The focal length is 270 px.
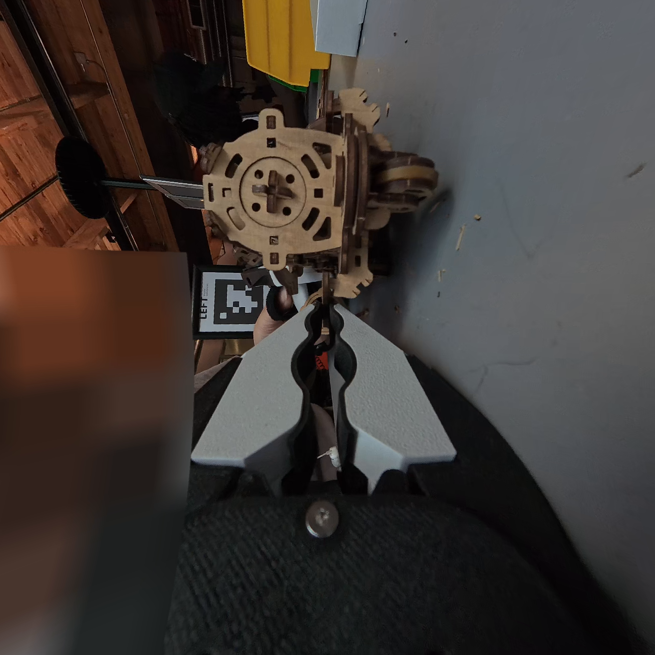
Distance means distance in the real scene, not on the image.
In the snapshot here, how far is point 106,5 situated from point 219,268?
5084 millimetres

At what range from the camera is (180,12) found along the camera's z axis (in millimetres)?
4457

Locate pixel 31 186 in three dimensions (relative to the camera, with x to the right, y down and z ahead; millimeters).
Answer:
(-3175, -1515, 2951)

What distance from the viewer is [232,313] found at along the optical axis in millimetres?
871

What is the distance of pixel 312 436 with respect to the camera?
31.2 centimetres

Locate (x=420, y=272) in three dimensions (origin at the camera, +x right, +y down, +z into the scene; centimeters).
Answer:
(3.9, -2.3, 11.5)

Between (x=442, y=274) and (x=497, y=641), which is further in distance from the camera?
(x=442, y=274)

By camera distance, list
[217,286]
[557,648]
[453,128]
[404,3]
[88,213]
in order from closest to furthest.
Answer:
[557,648], [453,128], [404,3], [217,286], [88,213]

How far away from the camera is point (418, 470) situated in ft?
0.203

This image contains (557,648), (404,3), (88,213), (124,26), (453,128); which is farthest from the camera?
(124,26)

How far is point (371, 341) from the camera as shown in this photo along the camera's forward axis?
0.335 feet

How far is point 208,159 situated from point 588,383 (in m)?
0.133

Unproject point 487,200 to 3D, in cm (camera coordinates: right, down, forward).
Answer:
(4.4, -3.5, 7.6)

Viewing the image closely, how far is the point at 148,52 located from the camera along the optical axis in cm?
384.0

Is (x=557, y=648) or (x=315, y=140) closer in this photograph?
(x=557, y=648)

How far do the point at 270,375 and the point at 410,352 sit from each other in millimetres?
67

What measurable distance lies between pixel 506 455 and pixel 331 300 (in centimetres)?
9.4

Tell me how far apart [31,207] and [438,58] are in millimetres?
4437

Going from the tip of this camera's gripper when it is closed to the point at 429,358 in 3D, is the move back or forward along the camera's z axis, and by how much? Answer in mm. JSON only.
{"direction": "back", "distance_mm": 46}

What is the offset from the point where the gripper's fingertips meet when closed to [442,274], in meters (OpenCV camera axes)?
(0.043, -0.006, -0.055)

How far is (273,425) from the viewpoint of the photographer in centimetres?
7.2

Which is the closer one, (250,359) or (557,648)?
(557,648)

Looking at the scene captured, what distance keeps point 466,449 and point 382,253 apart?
113 mm

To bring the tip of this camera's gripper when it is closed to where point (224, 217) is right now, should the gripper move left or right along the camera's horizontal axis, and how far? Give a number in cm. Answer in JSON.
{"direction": "left", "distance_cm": 4.0}

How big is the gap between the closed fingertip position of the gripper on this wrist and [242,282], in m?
0.805

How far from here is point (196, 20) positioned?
4.610 m

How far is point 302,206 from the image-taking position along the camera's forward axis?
0.356ft
